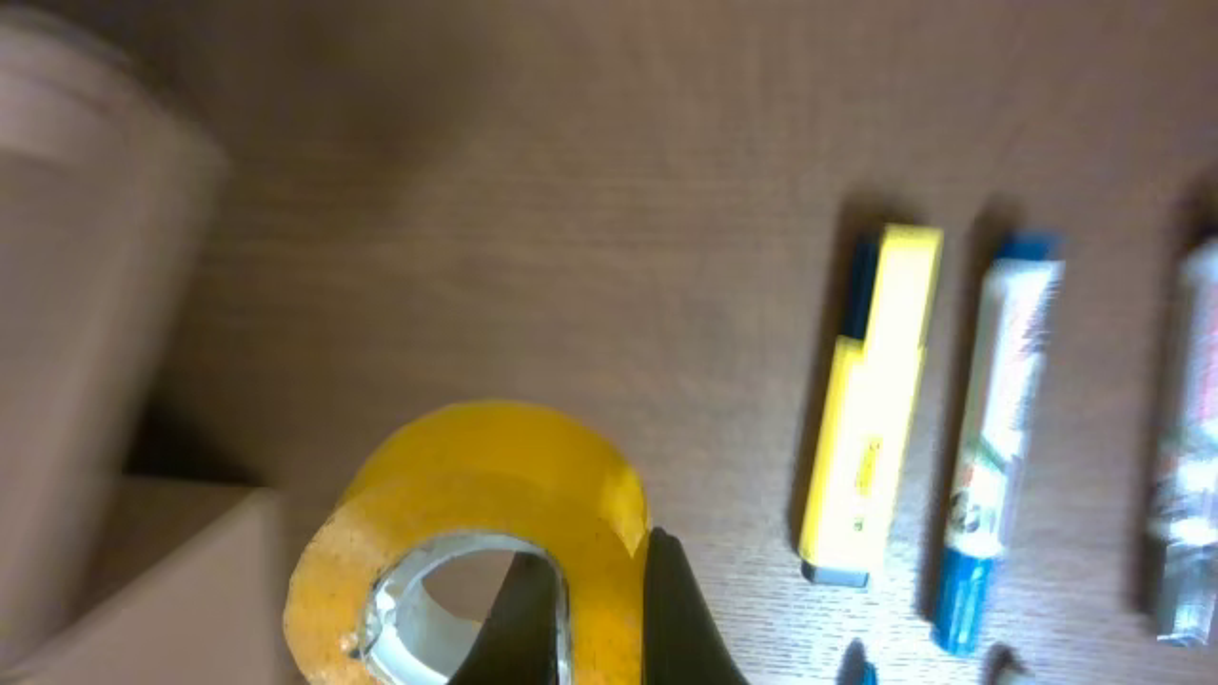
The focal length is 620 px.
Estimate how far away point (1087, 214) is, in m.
0.185
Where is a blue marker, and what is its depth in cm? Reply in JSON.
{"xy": [992, 448], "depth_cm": 18.9}
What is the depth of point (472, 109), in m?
0.190
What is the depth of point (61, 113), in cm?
18.1
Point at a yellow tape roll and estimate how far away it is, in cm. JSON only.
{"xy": [476, 505], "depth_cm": 8.6}
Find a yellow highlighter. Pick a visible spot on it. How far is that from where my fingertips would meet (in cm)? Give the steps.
Where the fingertips would meet: at (602, 566), depth ≈ 9.5 cm
Yellow highlighter: at (870, 398), depth ≈ 18.8 cm
Forward = object depth - fingertip depth = 18.8 - 9.5 = 9.3 cm
Right of the fingertips ≈ 8.2 cm
Down from the fingertips ≈ -1.7 cm
Distance = √(forward² + right² + down²) = √(9.3² + 8.2² + (-1.7)²) = 12.5 cm
